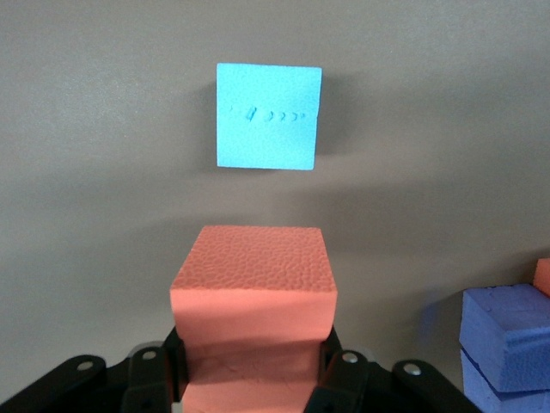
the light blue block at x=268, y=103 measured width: 5.8 centimeters
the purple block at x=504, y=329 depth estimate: 24.7 centimeters
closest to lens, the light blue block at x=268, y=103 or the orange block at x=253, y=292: The orange block
